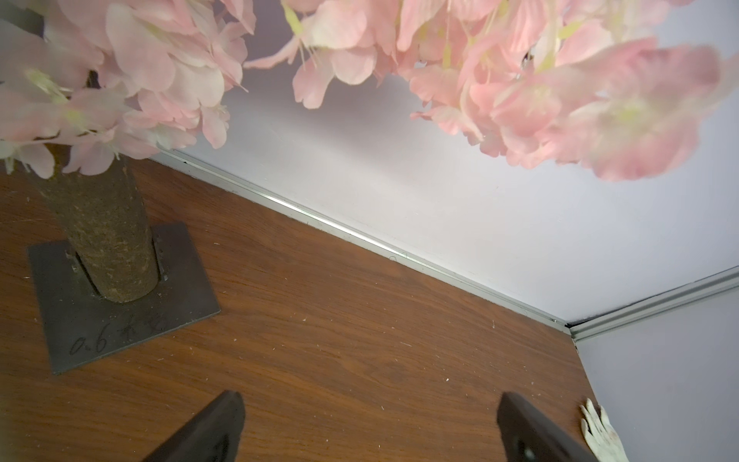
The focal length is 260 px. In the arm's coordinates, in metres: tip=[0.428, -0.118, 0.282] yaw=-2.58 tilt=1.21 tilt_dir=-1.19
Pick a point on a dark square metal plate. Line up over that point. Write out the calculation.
Dark square metal plate: pixel (91, 326)
Where the gripper would land: (259, 446)
Error right in the picture ≈ -0.191 m
Error up in the picture ≈ 0.087 m
Picture right, in the arm's axes = (cos(yaw), sin(yaw)) = (cos(-2.58), sin(-2.58)) = (-0.846, -0.533)
Picture up, in the arm's axes = (-sin(yaw), cos(yaw)) = (0.533, -0.846)
Move = error right * picture right + error up * picture up = -0.191 * (-0.846, -0.533) + 0.087 * (0.533, -0.846) = (0.208, 0.028) m
New position = tip + move = (0.428, -0.118) + (0.208, 0.028) = (0.636, -0.090) m
Distance to move = sqrt(0.208^2 + 0.028^2) = 0.210 m
Already lined up (within 0.02 m)? 0.210 >= 0.02, so no
